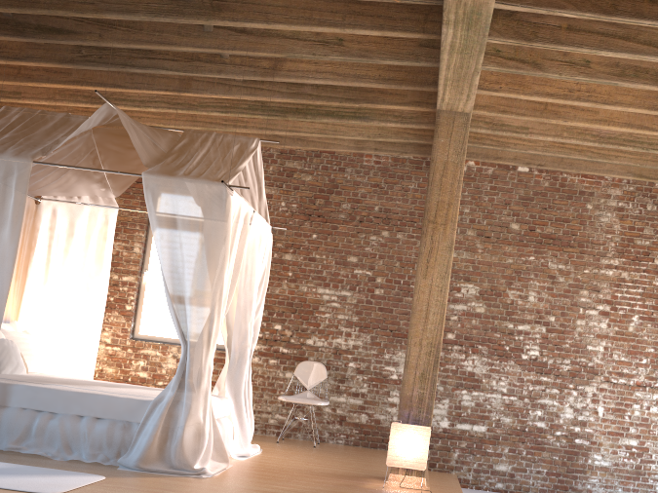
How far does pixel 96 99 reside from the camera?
29.8 ft

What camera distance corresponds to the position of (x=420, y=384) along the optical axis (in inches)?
274

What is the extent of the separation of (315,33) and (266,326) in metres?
3.81

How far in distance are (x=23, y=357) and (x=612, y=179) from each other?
6.41m

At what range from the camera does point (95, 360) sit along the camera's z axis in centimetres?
826

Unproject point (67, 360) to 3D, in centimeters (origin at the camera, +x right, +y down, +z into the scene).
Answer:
(-243, 107, 825)

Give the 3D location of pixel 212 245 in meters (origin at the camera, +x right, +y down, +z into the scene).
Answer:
(-0.84, 0.00, 6.39)

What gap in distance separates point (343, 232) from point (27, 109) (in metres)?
3.66

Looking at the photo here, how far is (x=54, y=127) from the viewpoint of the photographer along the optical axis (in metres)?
7.28

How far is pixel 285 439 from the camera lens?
9398 mm

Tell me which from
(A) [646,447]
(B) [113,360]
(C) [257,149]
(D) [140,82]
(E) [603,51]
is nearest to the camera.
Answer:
(E) [603,51]

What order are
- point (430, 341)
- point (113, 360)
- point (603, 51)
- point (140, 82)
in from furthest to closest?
point (113, 360) → point (140, 82) → point (430, 341) → point (603, 51)

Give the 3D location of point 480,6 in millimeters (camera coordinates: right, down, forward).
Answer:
(893, -1416, 5194)

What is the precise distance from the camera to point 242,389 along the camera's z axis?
7685 millimetres

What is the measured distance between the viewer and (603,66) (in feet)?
22.3

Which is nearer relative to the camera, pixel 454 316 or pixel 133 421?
pixel 133 421

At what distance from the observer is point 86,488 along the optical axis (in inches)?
202

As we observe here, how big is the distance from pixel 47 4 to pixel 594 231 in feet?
19.7

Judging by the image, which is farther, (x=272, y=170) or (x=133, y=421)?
(x=272, y=170)

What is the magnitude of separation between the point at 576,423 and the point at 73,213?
570cm

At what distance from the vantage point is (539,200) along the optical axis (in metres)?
9.70

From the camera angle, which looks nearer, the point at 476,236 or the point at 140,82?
the point at 140,82

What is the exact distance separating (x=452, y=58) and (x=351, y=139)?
3915mm
